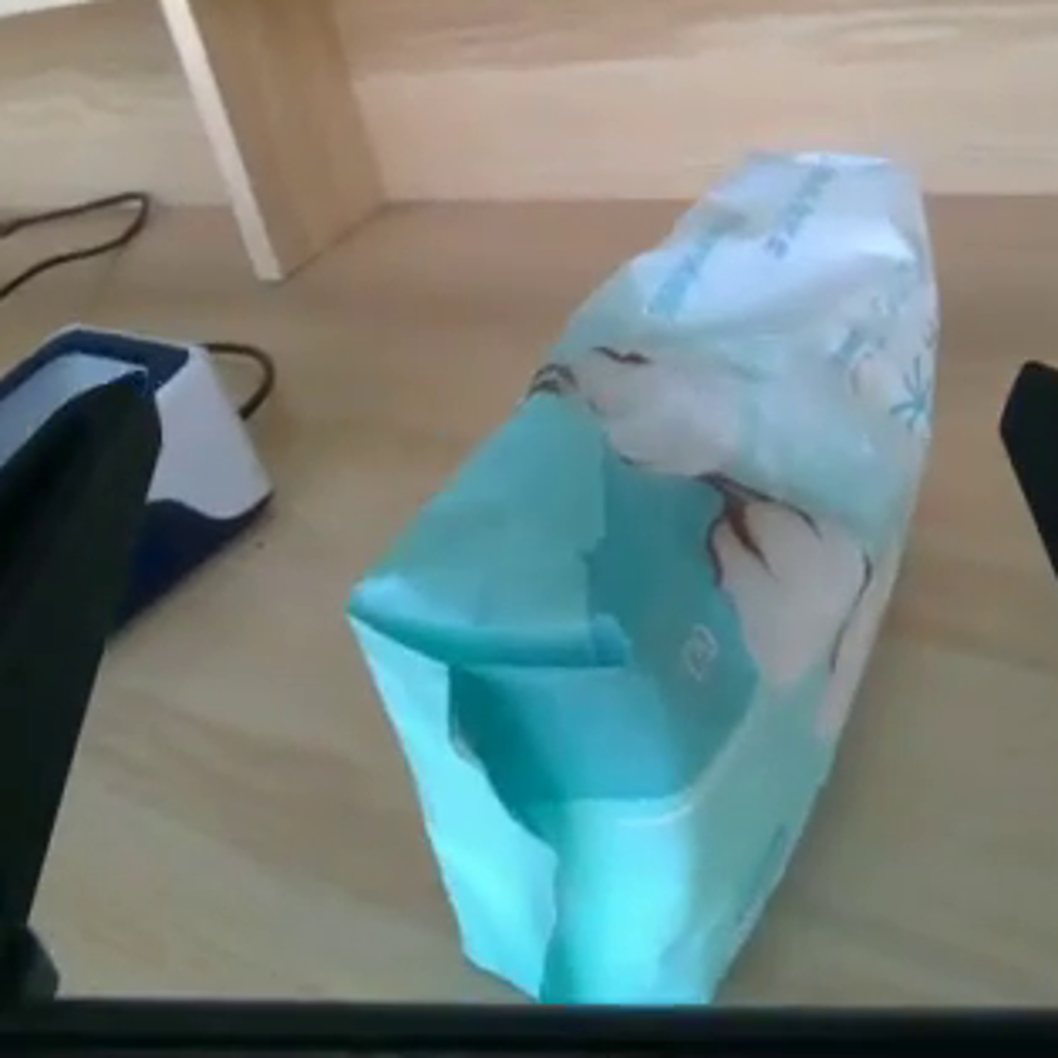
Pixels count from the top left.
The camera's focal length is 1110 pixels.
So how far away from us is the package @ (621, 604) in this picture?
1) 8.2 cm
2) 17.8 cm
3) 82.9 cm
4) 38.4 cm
2
